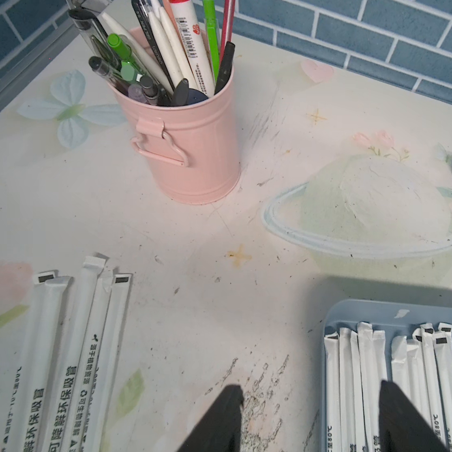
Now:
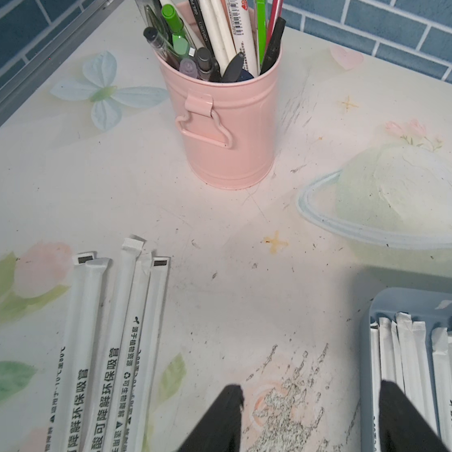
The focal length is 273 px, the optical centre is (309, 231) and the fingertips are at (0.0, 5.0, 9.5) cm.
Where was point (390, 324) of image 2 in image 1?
[349, 334]
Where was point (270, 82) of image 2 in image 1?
[223, 103]
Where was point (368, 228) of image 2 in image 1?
[332, 239]
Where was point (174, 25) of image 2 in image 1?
[122, 53]
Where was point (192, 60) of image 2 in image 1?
[139, 85]
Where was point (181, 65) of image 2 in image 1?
[129, 90]
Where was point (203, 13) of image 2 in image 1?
[156, 38]
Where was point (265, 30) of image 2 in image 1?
[218, 53]
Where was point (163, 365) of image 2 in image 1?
[121, 381]
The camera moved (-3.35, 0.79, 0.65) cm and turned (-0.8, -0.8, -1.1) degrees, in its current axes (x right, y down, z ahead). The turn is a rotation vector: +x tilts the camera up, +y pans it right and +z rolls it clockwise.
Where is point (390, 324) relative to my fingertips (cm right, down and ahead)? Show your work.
In image 1: (349, 334)
Lens distortion: small
Without the rotation = (349, 334) rotated by (0.8, 0.8, 1.1) degrees = (351, 331)
Disparity in x = 351 - 390 = -39 px
Pixels from centre = 351 - 309 = 42 px
Depth = (focal length * move right - pixels from centre * move ahead) / disparity = (273 * (-3.35) - 42 * 0.65) / (-39) = (-914.55 - 27.3) / (-39) = -941.85 / (-39) = 24.2 cm
Right of the camera ≈ 7.2 cm
Down from the camera ≈ 7.7 cm
From the fingertips = (right, down, depth) - fingertips = (7.2, 7.7, 24.2) - (0.0, 5.0, 9.5) = (7.2, 2.7, 14.7) cm
Between the fingers? no
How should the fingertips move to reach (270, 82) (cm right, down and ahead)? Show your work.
In image 1: (223, 103)
Lens distortion: small
Without the rotation = (223, 103) rotated by (0.8, 0.8, 1.1) degrees = (229, 97)
Disparity in x = 229 - 270 = -41 px
Pixels from centre = 229 - 309 = -80 px
Depth = (focal length * move right - pixels from centre * move ahead) / disparity = (273 * (-3.35) - (-80) * 0.65) / (-41) = (-914.55 - (-52)) / (-41) = -862.55 / (-41) = 21.0 cm
Right of the camera ≈ -3.0 cm
Down from the camera ≈ -10.7 cm
From the fingertips = (right, down, depth) - fingertips = (-3.0, -10.7, 21.0) - (0.0, 5.0, 9.5) = (-3.0, -15.7, 11.5) cm
Between the fingers? no
